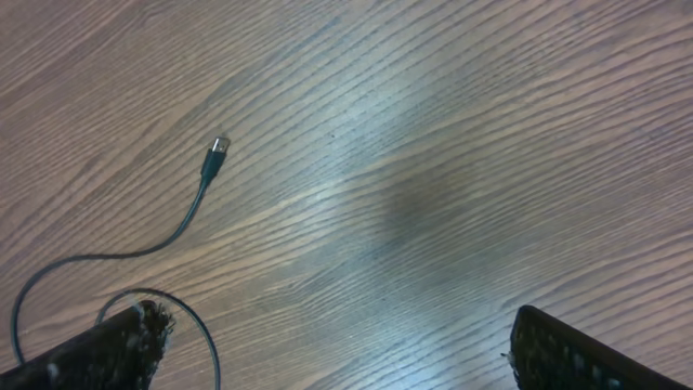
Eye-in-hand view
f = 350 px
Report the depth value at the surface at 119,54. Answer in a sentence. I'd say 32.2 cm.
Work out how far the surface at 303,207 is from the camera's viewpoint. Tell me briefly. About 31.9 cm.
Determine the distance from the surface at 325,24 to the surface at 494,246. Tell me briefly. 24.0 cm
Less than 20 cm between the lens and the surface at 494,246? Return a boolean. False
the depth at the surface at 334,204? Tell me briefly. About 31.6 cm from the camera.
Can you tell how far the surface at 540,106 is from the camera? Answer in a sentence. Its depth is about 28.6 cm.
